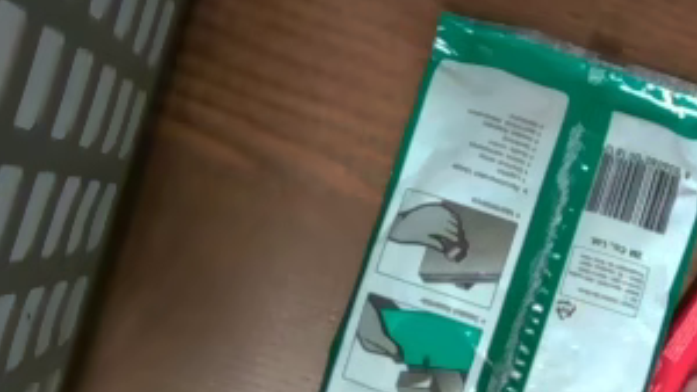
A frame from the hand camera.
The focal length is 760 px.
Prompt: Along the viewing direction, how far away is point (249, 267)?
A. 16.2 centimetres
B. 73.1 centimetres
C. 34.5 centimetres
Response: C.

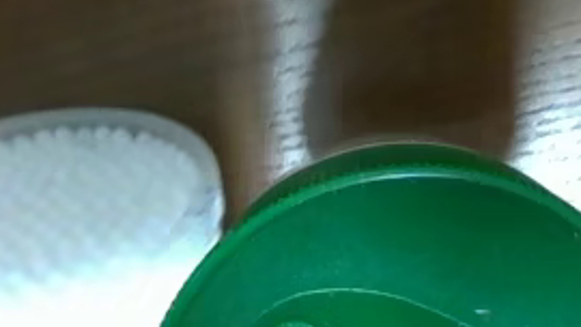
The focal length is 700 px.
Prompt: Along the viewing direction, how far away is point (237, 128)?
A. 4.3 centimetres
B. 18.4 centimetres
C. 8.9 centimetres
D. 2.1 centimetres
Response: B.

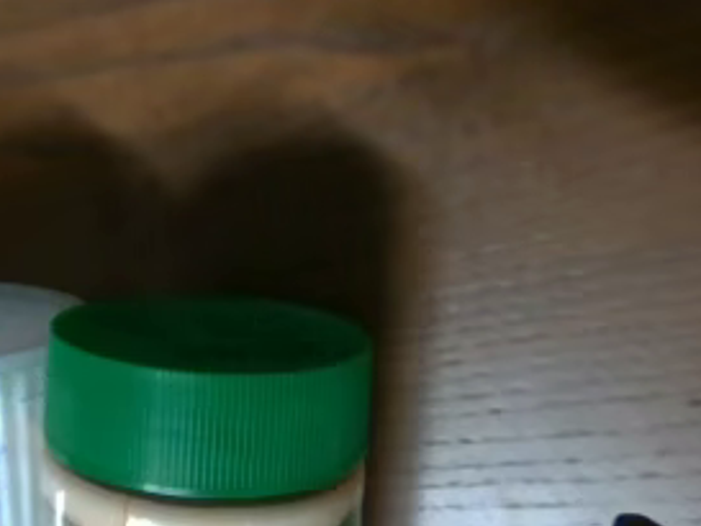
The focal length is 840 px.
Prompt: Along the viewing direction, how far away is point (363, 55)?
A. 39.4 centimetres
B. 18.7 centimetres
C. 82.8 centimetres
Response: B.

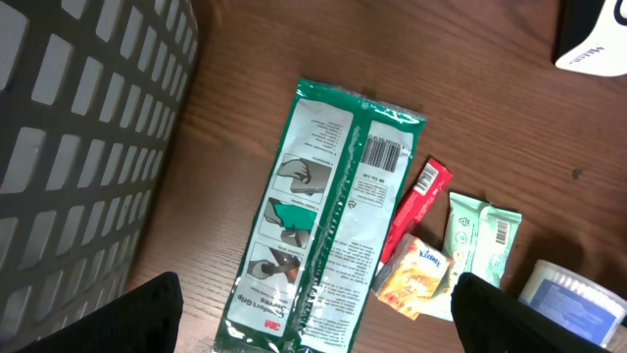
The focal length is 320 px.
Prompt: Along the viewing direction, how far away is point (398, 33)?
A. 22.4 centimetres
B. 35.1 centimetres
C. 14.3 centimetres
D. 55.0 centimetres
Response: B.

